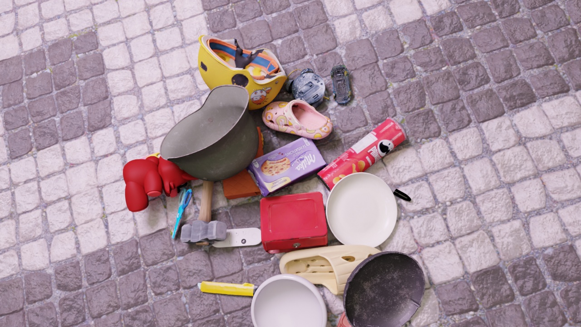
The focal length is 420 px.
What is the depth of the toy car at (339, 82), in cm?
110.9
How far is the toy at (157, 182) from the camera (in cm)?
106.2
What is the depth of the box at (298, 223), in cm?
99.3
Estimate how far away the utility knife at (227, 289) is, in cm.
102.3
